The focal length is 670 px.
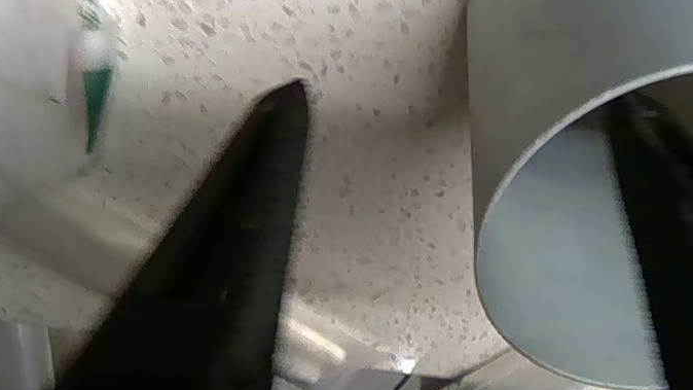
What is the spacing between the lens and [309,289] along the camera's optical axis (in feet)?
0.934

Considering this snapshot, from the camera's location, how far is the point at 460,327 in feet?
0.964

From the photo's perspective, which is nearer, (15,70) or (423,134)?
(15,70)

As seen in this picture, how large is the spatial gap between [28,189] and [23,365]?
0.510 metres

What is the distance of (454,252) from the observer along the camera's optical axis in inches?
10.56

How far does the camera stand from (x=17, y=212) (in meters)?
0.253

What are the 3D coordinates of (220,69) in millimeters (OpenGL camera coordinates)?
(-42, 43, -225)

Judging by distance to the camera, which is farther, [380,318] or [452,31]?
[380,318]

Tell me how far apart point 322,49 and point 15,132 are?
95mm

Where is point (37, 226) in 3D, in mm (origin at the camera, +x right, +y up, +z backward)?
(-114, -11, -259)

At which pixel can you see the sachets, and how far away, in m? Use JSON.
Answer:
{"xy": [5, 60], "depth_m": 0.190}

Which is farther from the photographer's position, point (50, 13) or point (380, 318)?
point (380, 318)

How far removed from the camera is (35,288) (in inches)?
11.47

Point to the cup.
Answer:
(672, 100)

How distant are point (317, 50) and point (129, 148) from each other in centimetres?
7.9

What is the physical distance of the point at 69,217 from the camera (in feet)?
0.842

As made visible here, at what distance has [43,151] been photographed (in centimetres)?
21.0

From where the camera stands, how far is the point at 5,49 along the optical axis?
18.8cm

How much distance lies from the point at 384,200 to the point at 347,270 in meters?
0.038
